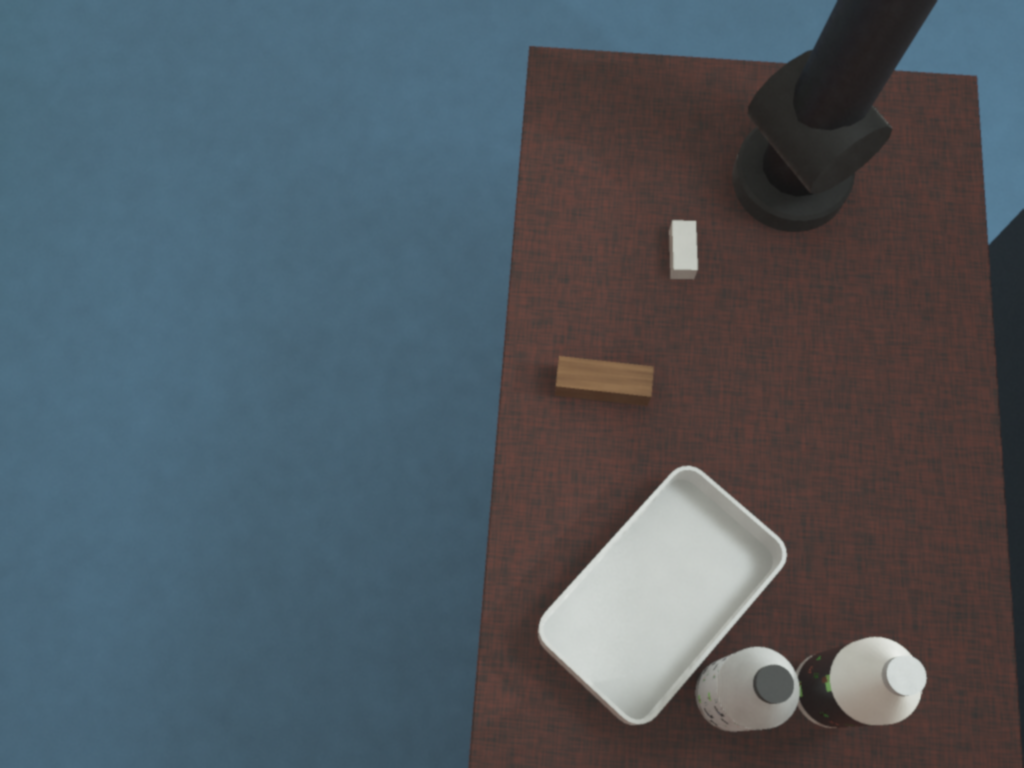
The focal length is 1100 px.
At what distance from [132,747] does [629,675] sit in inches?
42.33

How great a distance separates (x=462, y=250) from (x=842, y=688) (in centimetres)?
131.2

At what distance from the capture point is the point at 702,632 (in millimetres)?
1057

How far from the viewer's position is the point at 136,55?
218.8 cm

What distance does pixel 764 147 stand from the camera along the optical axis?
3.902 feet

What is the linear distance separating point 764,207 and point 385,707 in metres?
1.065

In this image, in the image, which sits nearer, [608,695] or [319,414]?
[608,695]

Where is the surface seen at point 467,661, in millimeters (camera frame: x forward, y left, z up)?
(1818, 74, -460)

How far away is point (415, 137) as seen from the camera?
2131 millimetres

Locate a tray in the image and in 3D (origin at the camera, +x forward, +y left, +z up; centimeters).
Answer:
[661, 595], at (106.8, -14.6, -20.6)

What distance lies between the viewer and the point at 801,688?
1013 mm

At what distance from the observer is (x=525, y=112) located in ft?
4.076

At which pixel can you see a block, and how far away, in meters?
[683,250], 1.162 meters

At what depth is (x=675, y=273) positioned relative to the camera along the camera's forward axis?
3.821ft

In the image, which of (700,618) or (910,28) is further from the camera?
(700,618)

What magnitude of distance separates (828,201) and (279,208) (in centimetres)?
120.8

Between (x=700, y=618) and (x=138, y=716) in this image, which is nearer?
(x=700, y=618)

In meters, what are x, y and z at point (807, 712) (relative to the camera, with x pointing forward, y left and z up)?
(1.019, -0.275, -0.305)

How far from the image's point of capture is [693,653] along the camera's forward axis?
105.1 centimetres
